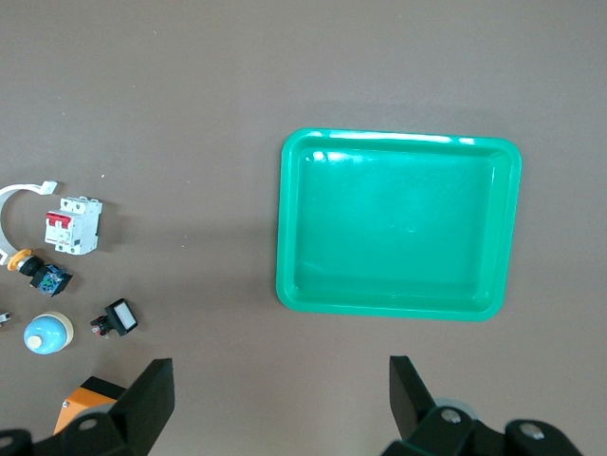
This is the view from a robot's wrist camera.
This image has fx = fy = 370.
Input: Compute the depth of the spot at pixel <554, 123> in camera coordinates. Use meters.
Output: 0.516 m or so.
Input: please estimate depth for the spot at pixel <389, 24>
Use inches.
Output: I'd say 19.8 in.
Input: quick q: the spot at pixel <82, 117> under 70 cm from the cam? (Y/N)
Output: Y
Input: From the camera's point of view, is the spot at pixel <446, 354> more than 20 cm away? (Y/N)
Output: Y
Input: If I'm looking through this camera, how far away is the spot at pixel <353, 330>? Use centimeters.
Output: Close to 57.1 cm.
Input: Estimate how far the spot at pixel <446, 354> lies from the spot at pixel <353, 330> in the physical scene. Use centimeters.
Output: I get 15.1 cm.
